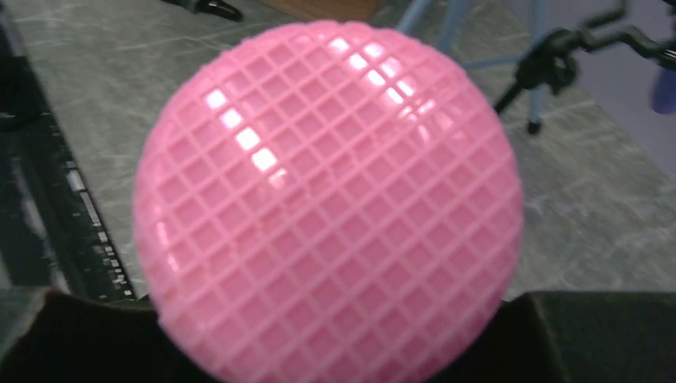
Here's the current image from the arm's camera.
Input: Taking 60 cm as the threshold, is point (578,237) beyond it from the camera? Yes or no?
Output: No
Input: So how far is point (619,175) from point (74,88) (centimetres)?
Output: The straight-line distance between point (619,175) and point (74,88) is 81.8 cm.
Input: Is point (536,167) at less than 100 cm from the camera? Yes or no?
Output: Yes
